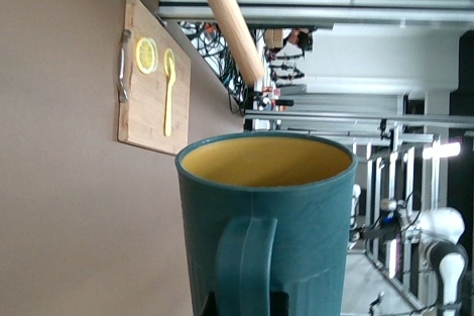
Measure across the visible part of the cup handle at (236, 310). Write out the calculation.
True size ≈ 1.6 cm
Endpoints: (218, 309), (269, 312)
Apparent size = √((269 - 218)² + (312 - 309)²) = 51 px
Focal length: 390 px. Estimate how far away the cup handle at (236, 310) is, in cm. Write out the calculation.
Distance from the camera = focal length × true size / apparent size = 390 × 1.6 / 51 = 12.2 cm
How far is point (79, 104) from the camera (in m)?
0.52
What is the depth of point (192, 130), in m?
1.03
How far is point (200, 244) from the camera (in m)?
0.15
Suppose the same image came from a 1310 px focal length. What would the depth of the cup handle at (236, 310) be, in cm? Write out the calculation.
Distance from the camera = focal length × true size / apparent size = 1310 × 1.6 / 51 = 41.1 cm
